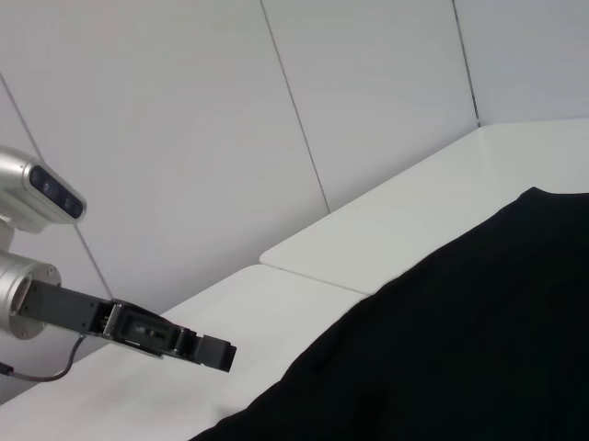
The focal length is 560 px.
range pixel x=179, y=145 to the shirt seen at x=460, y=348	52.1cm
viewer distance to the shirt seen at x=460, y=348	49.4cm
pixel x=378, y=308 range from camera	60.0cm
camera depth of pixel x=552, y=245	60.6cm
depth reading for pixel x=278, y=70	90.1cm
